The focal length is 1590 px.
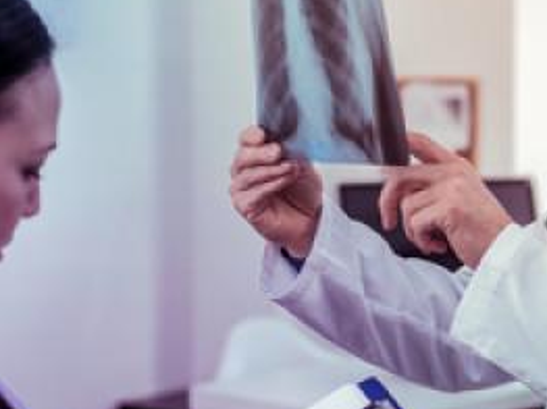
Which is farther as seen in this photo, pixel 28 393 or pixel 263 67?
pixel 28 393

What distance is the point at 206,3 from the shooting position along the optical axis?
14.8 feet

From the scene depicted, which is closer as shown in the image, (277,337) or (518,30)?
(277,337)

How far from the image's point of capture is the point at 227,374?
3681 millimetres

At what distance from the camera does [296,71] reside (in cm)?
156

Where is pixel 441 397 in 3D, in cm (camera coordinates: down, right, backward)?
(41, 36, -337)

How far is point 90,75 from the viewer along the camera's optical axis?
13.8 ft

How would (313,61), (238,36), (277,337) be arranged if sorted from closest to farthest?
(313,61)
(277,337)
(238,36)

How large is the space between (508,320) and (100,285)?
2915mm

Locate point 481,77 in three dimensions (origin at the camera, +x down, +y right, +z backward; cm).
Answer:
(-39, 64, -488)

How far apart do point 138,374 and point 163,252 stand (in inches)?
13.6

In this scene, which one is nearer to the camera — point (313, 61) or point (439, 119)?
point (313, 61)

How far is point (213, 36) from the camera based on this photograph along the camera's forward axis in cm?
452

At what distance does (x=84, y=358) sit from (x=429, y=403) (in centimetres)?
126

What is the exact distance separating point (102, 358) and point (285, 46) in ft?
9.36

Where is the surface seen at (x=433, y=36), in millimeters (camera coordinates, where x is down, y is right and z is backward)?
(-522, 495, -4898)

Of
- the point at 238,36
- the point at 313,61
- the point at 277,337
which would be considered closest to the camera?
the point at 313,61

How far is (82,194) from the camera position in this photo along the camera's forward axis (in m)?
4.20

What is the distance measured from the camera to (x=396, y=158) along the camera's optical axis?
1490 mm

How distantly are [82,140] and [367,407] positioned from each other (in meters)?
2.73

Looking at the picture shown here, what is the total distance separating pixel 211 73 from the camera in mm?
4522

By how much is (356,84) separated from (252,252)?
10.5 feet

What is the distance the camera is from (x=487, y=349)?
1.47 metres
